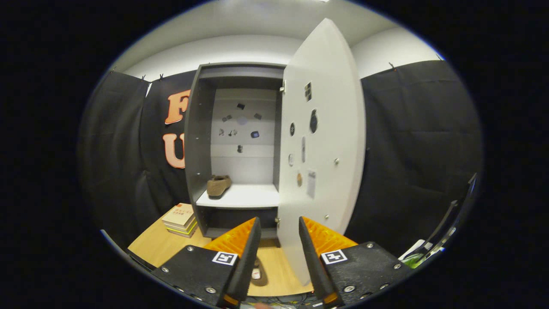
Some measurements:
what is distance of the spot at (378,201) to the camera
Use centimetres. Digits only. 81.9
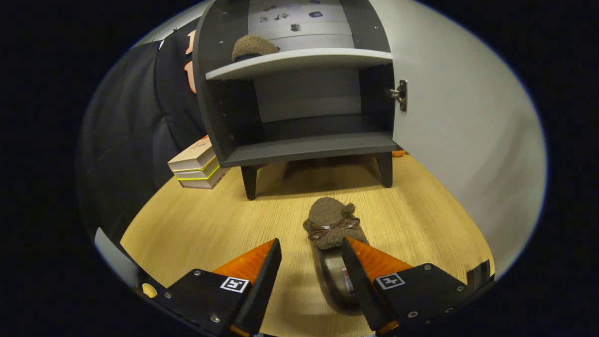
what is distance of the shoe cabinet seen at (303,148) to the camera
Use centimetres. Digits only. 27.6
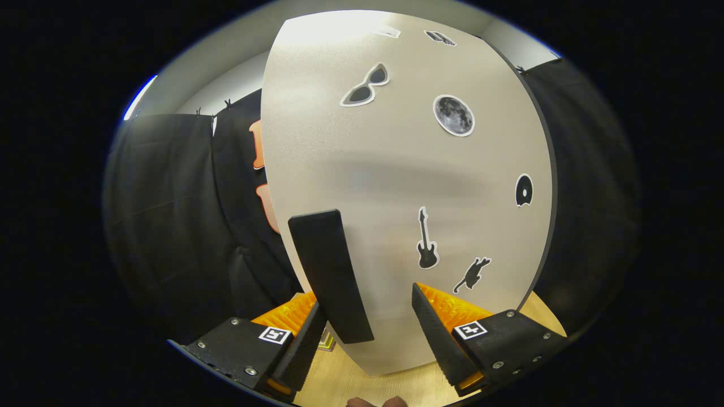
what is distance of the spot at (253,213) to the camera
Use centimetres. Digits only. 77.7
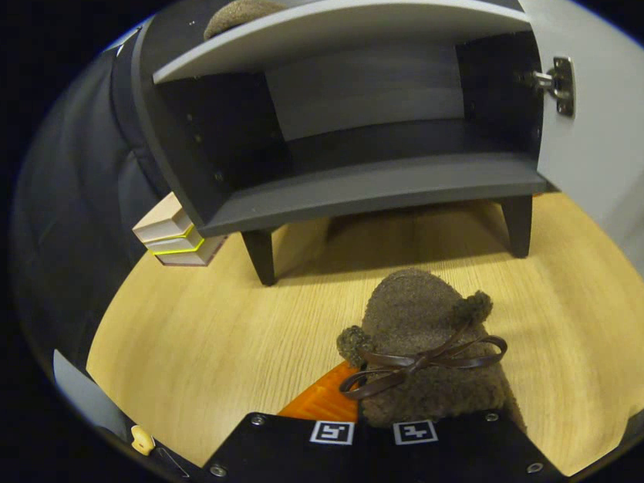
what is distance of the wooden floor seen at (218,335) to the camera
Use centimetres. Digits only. 25.7
